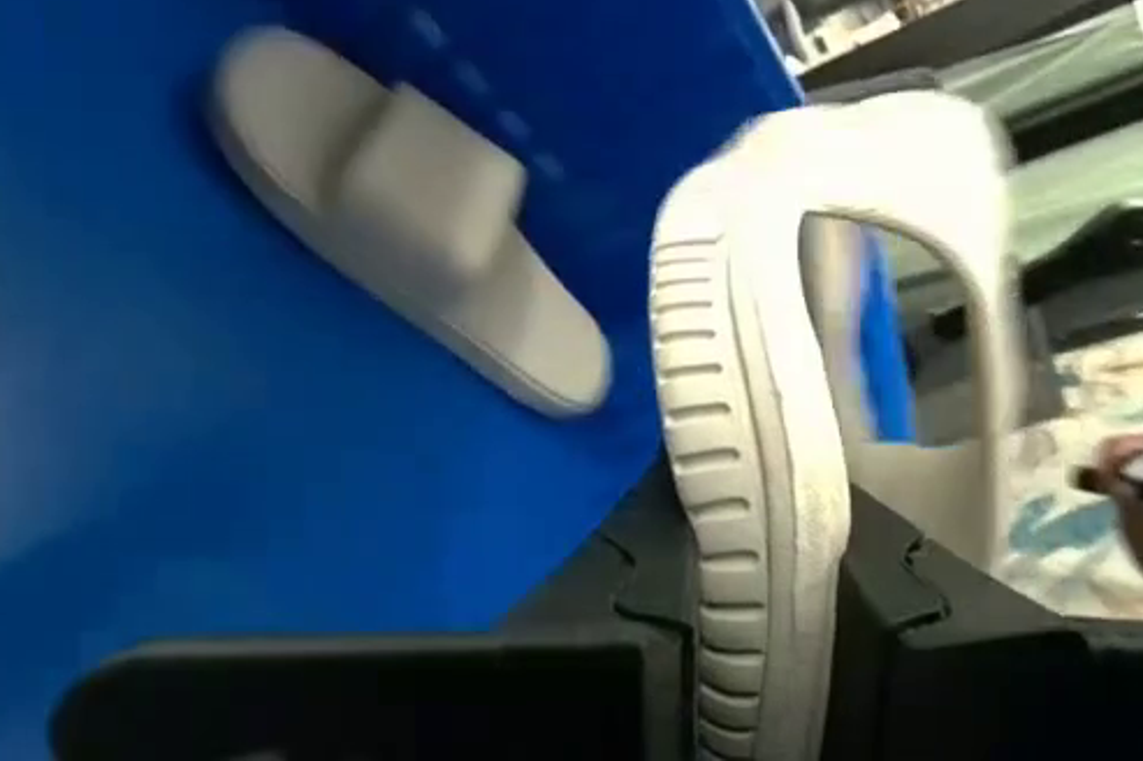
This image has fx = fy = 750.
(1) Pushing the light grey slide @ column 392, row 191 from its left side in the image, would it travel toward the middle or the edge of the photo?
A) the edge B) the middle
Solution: B
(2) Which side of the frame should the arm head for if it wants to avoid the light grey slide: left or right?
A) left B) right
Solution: B
